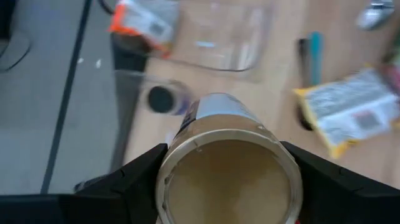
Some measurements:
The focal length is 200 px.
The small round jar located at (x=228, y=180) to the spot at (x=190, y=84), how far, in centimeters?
Just about 35.8 cm.
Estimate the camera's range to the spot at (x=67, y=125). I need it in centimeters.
It's roughly 150.1 cm from the lens.
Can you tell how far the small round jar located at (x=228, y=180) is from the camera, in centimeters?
Looks like 8.0 cm.
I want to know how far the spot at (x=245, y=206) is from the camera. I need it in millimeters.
Maybe 81 mm.
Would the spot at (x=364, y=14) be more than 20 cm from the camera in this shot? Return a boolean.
True
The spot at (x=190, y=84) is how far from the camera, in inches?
About 16.7 in.
